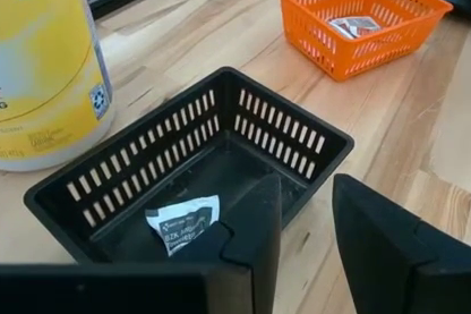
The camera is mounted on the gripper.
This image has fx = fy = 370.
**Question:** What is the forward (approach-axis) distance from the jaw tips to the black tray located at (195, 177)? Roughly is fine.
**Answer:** 6 inches

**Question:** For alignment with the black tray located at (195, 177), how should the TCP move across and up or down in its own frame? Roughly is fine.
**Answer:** 3 inches to the left and 3 inches down

